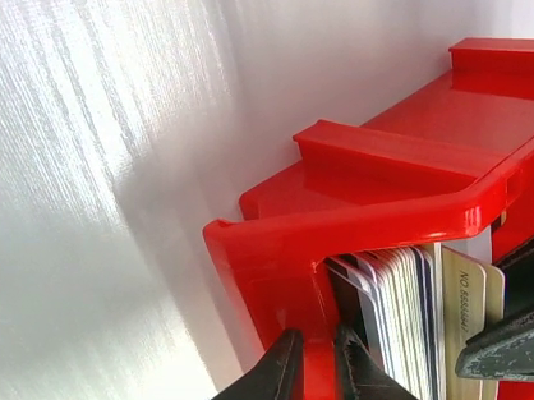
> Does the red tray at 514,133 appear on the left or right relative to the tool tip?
Right
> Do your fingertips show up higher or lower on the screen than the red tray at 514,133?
Lower
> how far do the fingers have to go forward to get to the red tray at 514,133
4.1 cm
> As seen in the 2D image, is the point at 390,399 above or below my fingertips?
Below
